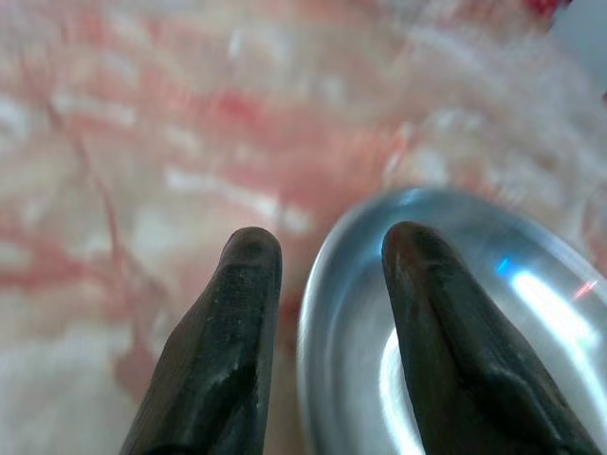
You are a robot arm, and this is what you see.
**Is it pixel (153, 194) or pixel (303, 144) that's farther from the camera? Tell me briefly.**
Given pixel (153, 194) and pixel (303, 144), the farther one from the lens is pixel (303, 144).

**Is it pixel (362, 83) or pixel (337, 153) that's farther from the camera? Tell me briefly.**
Given pixel (362, 83) and pixel (337, 153), the farther one from the lens is pixel (362, 83).

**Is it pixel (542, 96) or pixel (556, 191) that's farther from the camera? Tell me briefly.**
Given pixel (542, 96) and pixel (556, 191), the farther one from the lens is pixel (542, 96).

